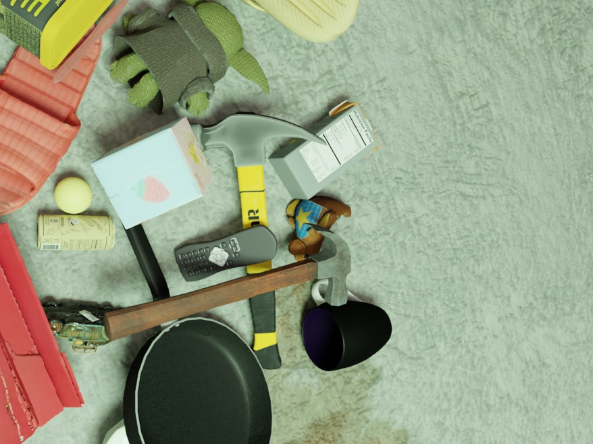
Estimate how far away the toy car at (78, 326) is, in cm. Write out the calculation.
Edge pixels: (43, 308), (114, 308)
Physical span ≈ 8.0 cm
Span in pixels = 114 - 43 = 71 px
Focal length ≈ 620 px
Distance = focal length · physical span / span in pixels = 620 · 8.0 / 71 = 69.9 cm
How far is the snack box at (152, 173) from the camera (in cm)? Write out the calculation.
Edge pixels: (106, 195), (203, 152)
Physical span ≈ 11.4 cm
Span in pixels = √((203 - 106)² + (195 - 152)²) = 106 px
Distance = focal length · physical span / span in pixels = 620 · 11.4 / 106 = 66.7 cm
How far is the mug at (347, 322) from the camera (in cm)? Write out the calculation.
Edge pixels: (330, 280), (330, 370)
Physical span ≈ 11.9 cm
Span in pixels = 370 - 280 = 90 px
Distance = focal length · physical span / span in pixels = 620 · 11.9 / 90 = 82.0 cm
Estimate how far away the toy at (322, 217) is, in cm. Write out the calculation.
Edge pixels: (285, 214), (351, 214)
Physical span ≈ 8.5 cm
Span in pixels = 351 - 285 = 66 px
Distance = focal length · physical span / span in pixels = 620 · 8.5 / 66 = 79.8 cm
